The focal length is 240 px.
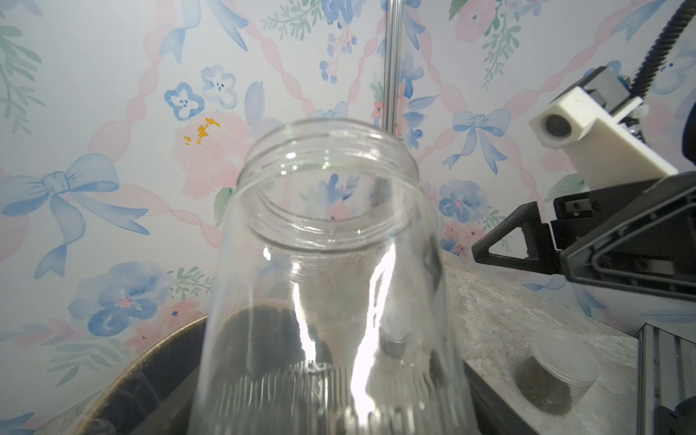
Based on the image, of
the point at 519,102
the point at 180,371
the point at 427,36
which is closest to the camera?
the point at 180,371

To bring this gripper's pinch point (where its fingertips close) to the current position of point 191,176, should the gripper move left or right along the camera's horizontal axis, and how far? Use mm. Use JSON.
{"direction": "left", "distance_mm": 308}

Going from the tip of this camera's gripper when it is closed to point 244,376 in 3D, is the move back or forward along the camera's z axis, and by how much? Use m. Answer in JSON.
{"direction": "back", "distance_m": 0.048}

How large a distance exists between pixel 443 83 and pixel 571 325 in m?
0.638

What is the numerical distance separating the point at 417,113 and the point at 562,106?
25.53 inches

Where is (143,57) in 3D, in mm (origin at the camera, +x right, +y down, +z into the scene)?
(-326, -252, 396)

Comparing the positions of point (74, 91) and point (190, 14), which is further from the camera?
point (190, 14)

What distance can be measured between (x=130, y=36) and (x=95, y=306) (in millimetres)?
442

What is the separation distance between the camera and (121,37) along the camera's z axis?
374 millimetres

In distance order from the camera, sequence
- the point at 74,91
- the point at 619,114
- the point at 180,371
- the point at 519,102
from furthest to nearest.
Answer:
the point at 519,102 → the point at 74,91 → the point at 180,371 → the point at 619,114

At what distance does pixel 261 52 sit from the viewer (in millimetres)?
515

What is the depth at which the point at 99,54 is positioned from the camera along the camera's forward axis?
1.192ft

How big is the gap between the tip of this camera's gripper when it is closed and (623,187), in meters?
0.224

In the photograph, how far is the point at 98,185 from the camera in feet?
1.320

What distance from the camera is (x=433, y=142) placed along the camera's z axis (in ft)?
2.504

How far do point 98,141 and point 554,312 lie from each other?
3.169ft

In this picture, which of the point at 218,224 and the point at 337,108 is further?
the point at 337,108

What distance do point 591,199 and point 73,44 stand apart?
0.638 m

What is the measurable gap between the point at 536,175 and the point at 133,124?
33.41 inches

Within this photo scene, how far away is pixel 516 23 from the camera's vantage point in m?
0.525

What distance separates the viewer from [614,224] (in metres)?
0.139

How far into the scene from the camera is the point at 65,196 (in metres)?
0.380

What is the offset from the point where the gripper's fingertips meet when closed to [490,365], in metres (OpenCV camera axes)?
(0.290, 0.214, 0.382)

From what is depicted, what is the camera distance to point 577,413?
409mm

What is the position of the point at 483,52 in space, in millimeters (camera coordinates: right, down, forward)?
(339, -383, 585)

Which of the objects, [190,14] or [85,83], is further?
[190,14]

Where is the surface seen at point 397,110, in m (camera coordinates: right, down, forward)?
(0.184, -0.353, 0.818)
